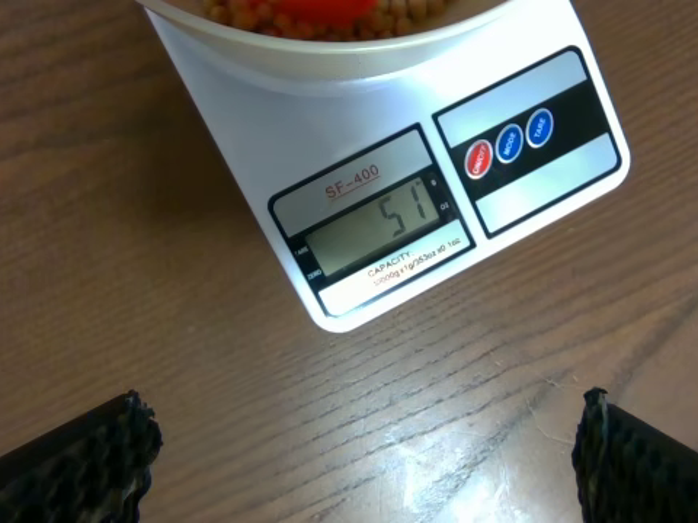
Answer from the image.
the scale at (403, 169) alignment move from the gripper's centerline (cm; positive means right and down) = 1, -2
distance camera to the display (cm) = 19
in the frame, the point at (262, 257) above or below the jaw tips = above
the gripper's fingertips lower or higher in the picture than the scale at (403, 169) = lower
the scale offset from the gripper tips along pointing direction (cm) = 11
